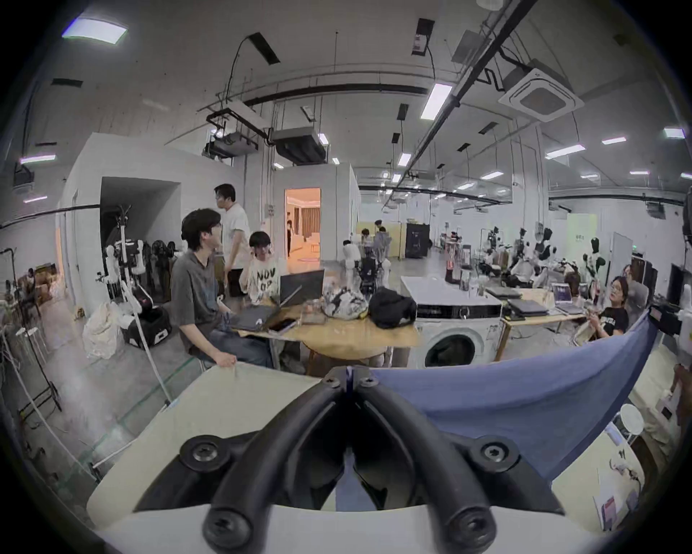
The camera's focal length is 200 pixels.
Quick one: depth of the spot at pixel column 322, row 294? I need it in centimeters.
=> ~132.2 centimeters.
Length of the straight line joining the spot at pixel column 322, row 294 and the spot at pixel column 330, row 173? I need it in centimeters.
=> ~513.6 centimeters.
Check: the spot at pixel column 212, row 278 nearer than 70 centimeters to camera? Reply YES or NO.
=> NO.
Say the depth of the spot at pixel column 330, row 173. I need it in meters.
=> ~5.402 meters.
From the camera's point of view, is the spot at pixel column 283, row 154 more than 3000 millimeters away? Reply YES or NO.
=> YES.
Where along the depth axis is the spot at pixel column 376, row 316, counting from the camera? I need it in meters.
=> ~1.064 meters.
